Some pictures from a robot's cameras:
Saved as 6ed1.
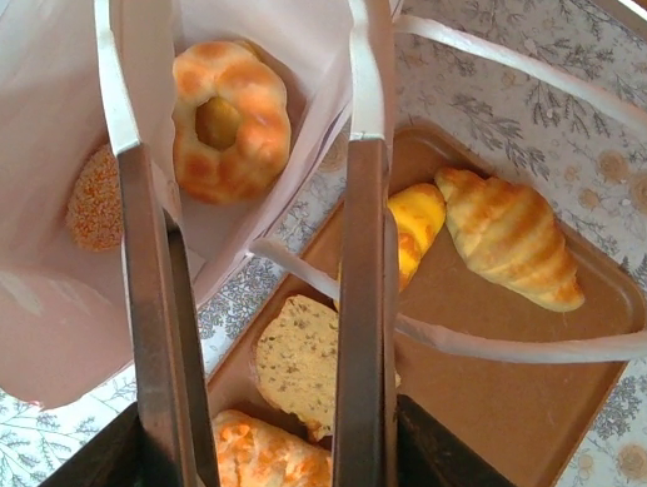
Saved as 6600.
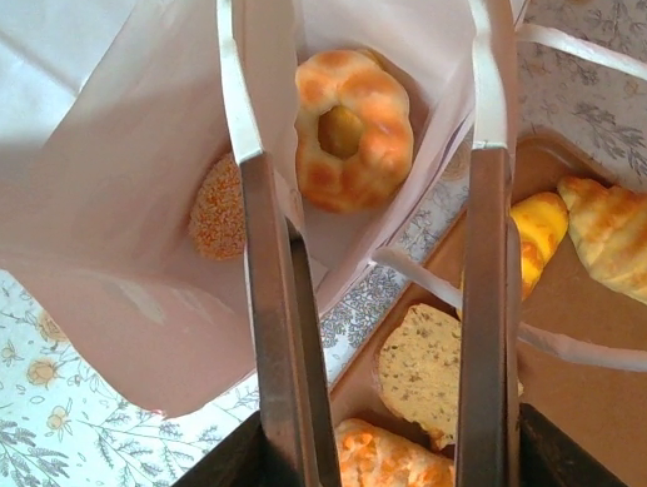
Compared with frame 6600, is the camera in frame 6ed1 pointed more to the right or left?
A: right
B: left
A
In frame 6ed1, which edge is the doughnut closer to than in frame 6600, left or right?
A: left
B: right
A
